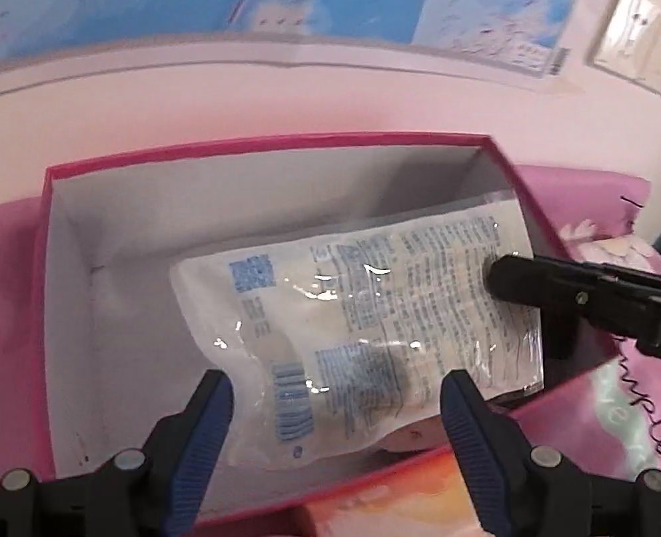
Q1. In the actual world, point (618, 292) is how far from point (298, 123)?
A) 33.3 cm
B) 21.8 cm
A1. B) 21.8 cm

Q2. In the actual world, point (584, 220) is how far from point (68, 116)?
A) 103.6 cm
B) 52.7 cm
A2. B) 52.7 cm

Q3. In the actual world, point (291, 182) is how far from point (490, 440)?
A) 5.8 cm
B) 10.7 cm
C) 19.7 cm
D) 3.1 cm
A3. C) 19.7 cm

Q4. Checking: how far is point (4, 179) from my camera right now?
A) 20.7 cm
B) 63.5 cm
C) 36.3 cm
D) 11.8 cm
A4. A) 20.7 cm

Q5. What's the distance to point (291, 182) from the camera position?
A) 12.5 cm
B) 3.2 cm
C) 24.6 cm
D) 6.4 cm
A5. C) 24.6 cm

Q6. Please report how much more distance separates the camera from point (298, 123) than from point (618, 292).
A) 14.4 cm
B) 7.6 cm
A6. A) 14.4 cm

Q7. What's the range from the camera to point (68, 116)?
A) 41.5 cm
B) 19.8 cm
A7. B) 19.8 cm

